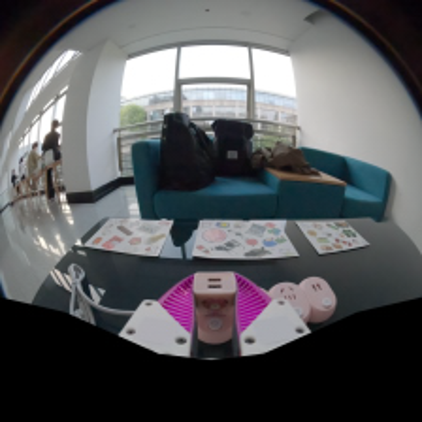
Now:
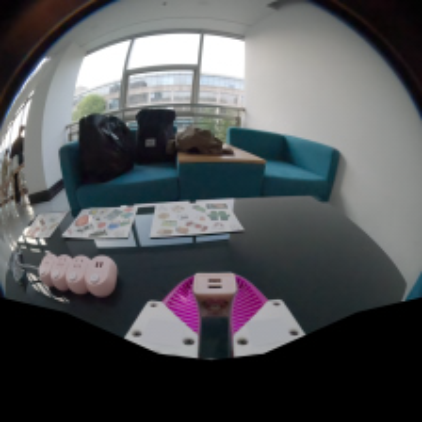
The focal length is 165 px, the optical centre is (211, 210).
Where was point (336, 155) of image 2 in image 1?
[389, 178]
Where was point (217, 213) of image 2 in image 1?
[346, 232]
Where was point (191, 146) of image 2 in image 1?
[285, 163]
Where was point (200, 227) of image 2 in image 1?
[345, 243]
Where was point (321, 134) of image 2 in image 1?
[375, 158]
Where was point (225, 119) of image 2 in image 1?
[282, 137]
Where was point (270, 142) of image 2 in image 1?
[333, 163]
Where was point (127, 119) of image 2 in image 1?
hidden
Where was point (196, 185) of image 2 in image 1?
[293, 203]
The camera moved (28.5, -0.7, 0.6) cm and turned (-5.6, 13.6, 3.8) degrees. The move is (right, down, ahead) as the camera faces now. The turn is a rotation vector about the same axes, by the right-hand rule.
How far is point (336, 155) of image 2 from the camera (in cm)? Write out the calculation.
Same point in image 1: (389, 178)
Lens distortion: too large to triangulate
Estimated depth: about 88.7 cm
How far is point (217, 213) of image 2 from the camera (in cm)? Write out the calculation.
Same point in image 1: (346, 232)
Lens distortion: too large to triangulate
Estimated depth: about 43.2 cm
